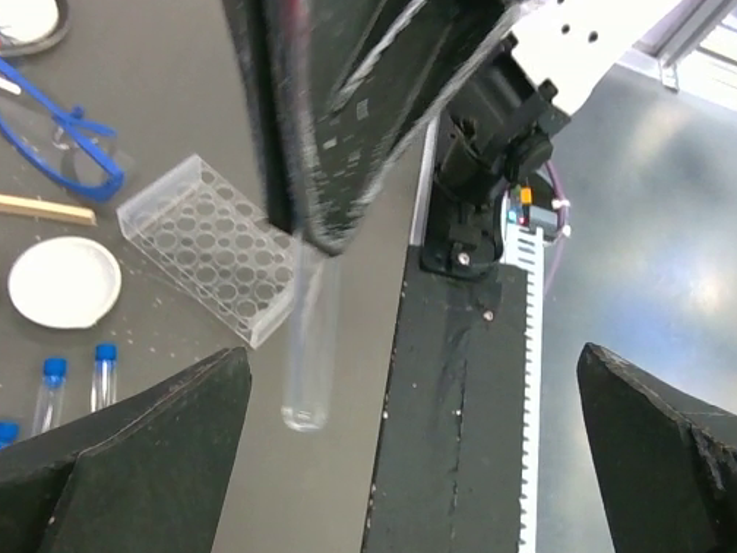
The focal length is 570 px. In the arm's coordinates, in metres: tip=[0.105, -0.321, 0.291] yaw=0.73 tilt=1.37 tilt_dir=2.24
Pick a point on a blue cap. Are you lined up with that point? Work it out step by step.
Blue cap: at (104, 353)
Spot straight below the gripper: (297, 501)
Gap right in the picture ≈ -0.138 m
Gap up in the picture ≈ 0.086 m
Picture right, in the arm's axes = (cos(yaw), sin(yaw)) = (cos(0.73), sin(0.73)) = (0.745, 0.667)
Picture up, in the arm's axes = (-sin(yaw), cos(yaw)) = (-0.667, 0.745)
Move = gap right × picture right + gap up × picture up = -0.138 × (0.745, 0.667) + 0.086 × (-0.667, 0.745) = (-0.160, -0.028) m
Goal = tip + move = (0.105, -0.321) + (-0.160, -0.028) = (-0.055, -0.349) m
Length of the move = √((-0.160)² + (-0.028)²) = 0.162 m
Lined up (within 0.02 m)? 0.162 ≥ 0.02, so no
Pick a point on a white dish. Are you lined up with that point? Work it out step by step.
White dish: at (66, 280)
Spot straight below the gripper: (297, 501)
Gap right in the picture ≈ -0.171 m
Gap up in the picture ≈ 0.131 m
Picture right, in the arm's axes = (cos(yaw), sin(yaw)) = (cos(0.73), sin(0.73)) = (0.745, 0.667)
Picture up, in the arm's axes = (-sin(yaw), cos(yaw)) = (-0.667, 0.745)
Move = gap right × picture right + gap up × picture up = -0.171 × (0.745, 0.667) + 0.131 × (-0.667, 0.745) = (-0.215, -0.016) m
Goal = tip + move = (0.105, -0.321) + (-0.215, -0.016) = (-0.110, -0.337) m
Length of the move = √((-0.215)² + (-0.016)²) = 0.216 m
Lined up (within 0.02 m)? 0.216 ≥ 0.02, so no
